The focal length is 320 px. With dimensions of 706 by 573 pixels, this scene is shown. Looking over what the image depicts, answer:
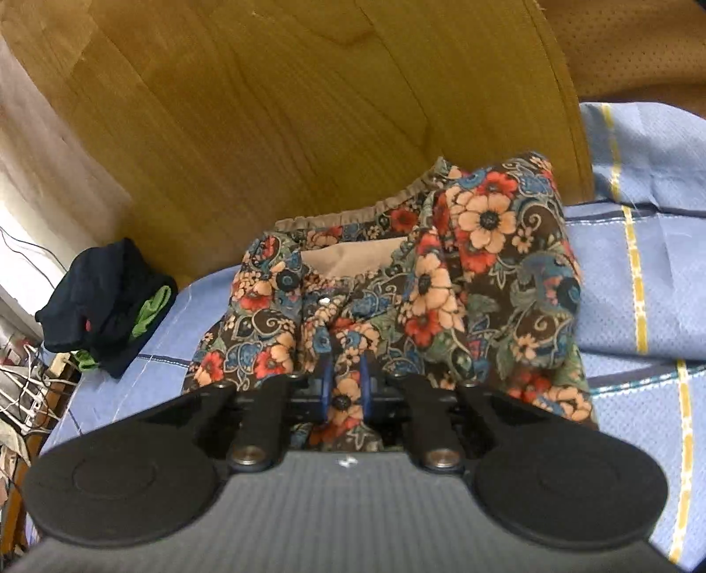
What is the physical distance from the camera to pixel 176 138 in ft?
0.80

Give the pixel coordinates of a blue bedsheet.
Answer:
[640, 273]

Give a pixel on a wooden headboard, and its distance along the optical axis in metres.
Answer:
(265, 110), 0.209 metres

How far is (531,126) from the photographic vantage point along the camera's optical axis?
162mm

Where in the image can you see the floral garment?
[486,265]

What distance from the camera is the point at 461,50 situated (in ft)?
0.46

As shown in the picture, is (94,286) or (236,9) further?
(94,286)

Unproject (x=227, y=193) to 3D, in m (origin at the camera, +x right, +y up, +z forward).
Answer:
(-0.109, 0.080, 0.286)

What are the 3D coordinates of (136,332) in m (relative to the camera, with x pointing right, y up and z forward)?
(-0.301, -0.077, 0.403)

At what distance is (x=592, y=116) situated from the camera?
145 millimetres

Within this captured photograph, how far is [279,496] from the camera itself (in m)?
0.05

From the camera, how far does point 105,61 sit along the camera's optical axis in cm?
18.1

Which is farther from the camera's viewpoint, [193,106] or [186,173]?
[186,173]

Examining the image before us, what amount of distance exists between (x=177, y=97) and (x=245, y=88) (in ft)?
0.22

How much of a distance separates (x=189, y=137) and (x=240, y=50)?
101mm

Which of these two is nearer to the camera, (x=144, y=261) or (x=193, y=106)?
(x=193, y=106)

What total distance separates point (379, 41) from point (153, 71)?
17.8cm

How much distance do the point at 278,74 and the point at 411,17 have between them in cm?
9.4

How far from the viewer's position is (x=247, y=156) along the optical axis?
0.25 m

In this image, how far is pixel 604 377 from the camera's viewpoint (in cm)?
9.4
